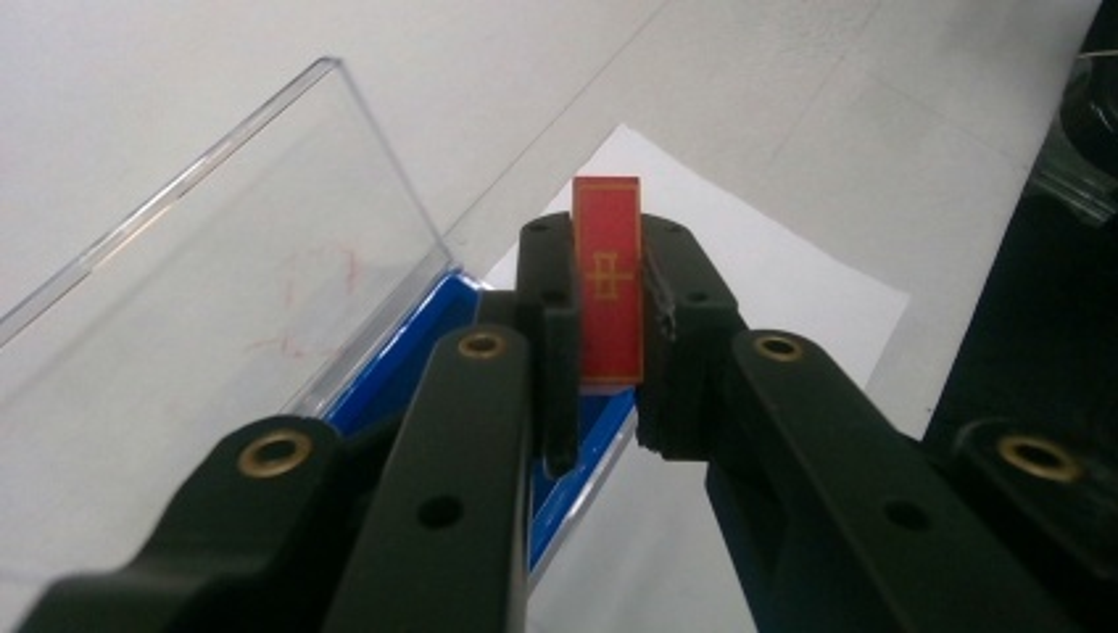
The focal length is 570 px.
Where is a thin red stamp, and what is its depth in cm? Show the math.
Pixel: (607, 280)
Endpoints: (605, 177), (613, 387)
Size in pixels = √((613 - 605)² + (387 - 177)²) = 210 px
Real size ≈ 3.9 cm
Distance from the camera = focal length · real size / size in pixels = 570 · 3.9 / 210 = 10.6 cm
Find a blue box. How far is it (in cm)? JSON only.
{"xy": [407, 349], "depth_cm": 19.6}
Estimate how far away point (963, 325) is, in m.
0.24
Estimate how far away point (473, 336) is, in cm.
8.2
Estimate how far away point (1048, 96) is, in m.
0.30
